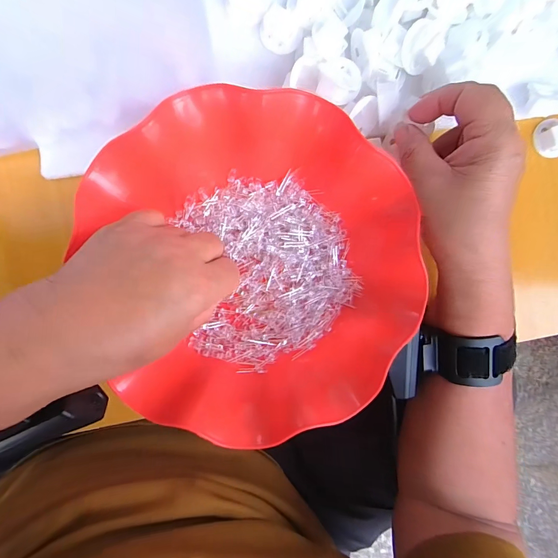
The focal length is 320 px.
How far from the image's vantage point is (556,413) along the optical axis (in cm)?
77.1

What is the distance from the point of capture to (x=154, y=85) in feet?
0.805

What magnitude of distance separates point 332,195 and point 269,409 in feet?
0.550

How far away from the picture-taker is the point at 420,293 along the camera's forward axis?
8.46 inches

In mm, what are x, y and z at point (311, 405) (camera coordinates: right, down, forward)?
(23, 88, 216)

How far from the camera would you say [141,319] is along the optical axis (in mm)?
171

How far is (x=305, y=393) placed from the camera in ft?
0.732

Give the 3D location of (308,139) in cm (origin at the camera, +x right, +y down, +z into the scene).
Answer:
(2.1, -9.5, 22.8)

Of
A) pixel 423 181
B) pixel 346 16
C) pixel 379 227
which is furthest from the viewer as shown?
pixel 346 16

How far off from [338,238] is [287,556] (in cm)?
23.3

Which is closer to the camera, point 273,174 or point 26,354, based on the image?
point 26,354

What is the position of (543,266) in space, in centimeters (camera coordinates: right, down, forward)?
(24.2, -1.1, 28.4)

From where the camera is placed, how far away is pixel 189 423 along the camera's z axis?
0.681 feet

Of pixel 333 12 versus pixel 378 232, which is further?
pixel 333 12

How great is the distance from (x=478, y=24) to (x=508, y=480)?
0.348 meters

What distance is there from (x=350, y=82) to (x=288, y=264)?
14.9 centimetres

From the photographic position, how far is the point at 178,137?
0.751 feet

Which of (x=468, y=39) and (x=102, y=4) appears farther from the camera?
(x=468, y=39)

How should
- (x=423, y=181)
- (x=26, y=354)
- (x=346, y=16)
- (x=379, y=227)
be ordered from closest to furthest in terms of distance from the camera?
(x=26, y=354) < (x=423, y=181) < (x=379, y=227) < (x=346, y=16)

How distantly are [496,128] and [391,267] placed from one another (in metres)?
0.102

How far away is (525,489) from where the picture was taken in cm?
77.0

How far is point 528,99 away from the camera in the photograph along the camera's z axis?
27.0 cm

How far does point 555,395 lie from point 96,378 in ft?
3.450
